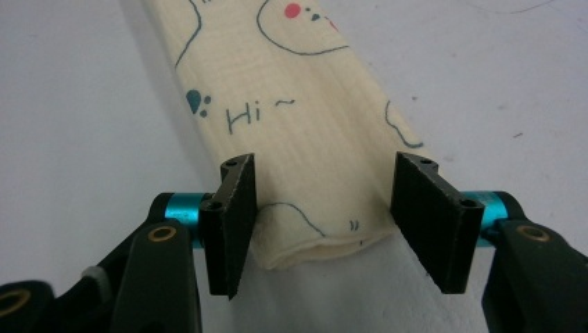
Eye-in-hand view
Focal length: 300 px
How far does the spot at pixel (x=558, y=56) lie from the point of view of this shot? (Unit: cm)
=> 14.2 cm
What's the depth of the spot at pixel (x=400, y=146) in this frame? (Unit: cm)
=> 10.5 cm
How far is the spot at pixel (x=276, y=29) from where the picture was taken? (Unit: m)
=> 0.155 m
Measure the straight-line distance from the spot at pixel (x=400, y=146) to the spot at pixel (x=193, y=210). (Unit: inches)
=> 2.8 in
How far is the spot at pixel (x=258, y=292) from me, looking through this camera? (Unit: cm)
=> 9.9 cm
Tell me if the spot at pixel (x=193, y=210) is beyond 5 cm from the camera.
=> yep
